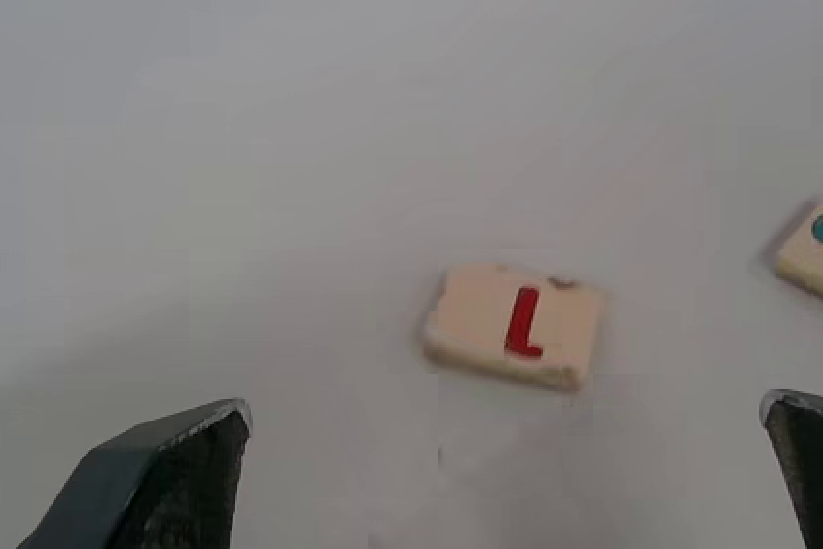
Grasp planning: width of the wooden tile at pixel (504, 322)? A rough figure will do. Roughly 0.04 meters.
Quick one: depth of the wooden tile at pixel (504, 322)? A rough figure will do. About 0.17 meters.
